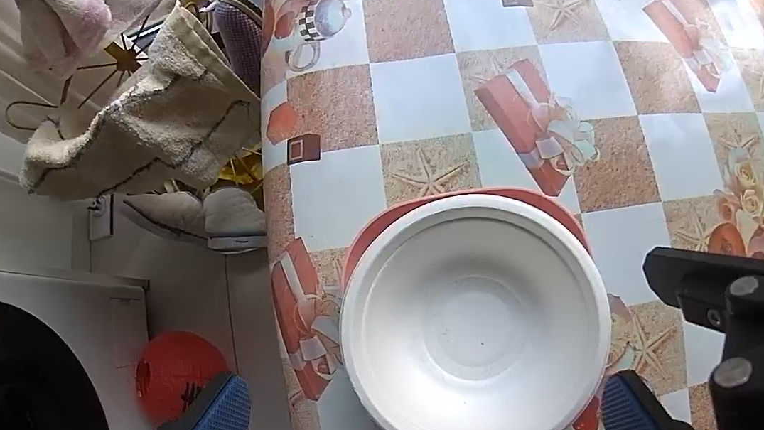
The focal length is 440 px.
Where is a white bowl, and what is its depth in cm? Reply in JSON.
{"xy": [474, 329], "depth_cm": 23.2}
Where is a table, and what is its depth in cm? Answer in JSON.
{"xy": [577, 1], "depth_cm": 28.0}
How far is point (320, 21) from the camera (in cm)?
28.1
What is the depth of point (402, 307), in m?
0.224
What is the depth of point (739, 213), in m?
0.253
